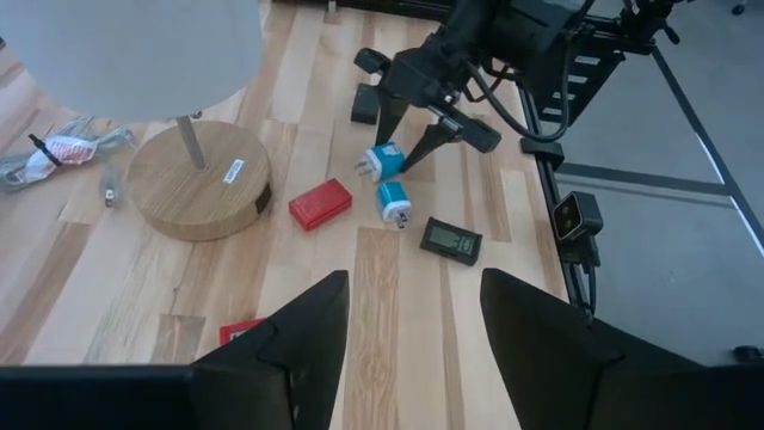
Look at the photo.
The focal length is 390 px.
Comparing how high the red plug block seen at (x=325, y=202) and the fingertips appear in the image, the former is higher.
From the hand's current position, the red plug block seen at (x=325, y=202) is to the left.
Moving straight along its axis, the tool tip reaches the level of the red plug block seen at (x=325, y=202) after 31 centimetres.
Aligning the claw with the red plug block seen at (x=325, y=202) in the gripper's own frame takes 8 centimetres to the left and 7 centimetres down.
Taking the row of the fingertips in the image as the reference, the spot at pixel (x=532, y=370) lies below it.
